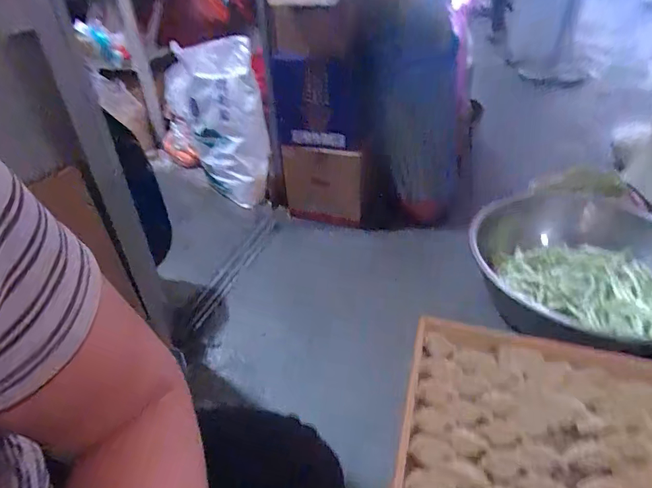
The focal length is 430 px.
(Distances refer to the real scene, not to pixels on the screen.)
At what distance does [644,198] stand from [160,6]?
1.703m

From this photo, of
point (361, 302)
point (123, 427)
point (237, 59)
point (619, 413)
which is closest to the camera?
point (123, 427)

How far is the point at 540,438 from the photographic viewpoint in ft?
1.544

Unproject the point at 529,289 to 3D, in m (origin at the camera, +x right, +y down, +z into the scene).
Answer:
(0.532, 0.120, 1.114)

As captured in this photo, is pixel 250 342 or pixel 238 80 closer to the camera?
pixel 250 342

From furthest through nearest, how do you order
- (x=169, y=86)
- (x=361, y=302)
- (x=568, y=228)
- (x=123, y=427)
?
1. (x=169, y=86)
2. (x=361, y=302)
3. (x=568, y=228)
4. (x=123, y=427)

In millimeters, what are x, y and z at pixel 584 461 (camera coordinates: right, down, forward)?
(274, 231, 451)

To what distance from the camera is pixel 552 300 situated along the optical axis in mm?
1077

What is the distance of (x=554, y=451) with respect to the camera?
1.505 ft

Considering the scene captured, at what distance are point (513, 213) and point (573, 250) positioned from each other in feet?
0.793

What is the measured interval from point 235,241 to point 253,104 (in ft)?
1.589

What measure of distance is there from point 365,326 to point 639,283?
721mm

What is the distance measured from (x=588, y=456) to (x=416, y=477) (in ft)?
0.625

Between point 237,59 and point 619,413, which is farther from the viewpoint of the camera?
point 237,59

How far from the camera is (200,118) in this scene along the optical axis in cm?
156.1

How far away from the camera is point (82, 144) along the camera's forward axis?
2.293ft

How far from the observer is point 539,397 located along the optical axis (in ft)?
1.646

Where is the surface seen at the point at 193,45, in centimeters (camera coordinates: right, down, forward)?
(-47.0, -70.4, 150.7)

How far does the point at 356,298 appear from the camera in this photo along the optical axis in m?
1.275

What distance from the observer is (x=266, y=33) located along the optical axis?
4.095ft

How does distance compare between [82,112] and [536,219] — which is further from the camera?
[536,219]

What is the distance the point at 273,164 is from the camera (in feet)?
5.022

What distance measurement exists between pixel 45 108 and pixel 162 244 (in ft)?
1.403
